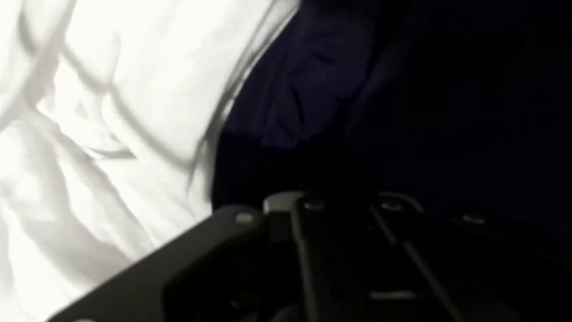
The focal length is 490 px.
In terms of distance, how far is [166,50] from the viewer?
0.171 m

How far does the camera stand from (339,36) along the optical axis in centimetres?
17.2

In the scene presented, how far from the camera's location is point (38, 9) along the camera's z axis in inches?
6.69

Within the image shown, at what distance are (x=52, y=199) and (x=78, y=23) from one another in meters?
0.072

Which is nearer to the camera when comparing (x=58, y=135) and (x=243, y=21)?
(x=243, y=21)

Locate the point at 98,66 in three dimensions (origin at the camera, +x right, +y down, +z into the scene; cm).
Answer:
(-7.1, -3.6, 18.1)

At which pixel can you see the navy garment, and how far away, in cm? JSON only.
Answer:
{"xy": [476, 85], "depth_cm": 18.3}

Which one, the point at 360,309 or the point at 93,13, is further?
the point at 93,13

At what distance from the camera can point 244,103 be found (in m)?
0.172

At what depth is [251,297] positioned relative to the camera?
0.411 ft

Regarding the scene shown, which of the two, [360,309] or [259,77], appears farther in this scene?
[259,77]

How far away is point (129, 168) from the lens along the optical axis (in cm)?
20.0

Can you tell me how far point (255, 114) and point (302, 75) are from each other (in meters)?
0.021

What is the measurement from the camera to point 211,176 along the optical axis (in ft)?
0.597

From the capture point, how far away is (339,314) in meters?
0.083

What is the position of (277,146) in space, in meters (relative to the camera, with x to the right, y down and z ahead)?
(-0.003, -0.005, 0.171)

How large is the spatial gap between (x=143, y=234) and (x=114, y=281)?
0.349ft

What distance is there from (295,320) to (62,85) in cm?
14.9
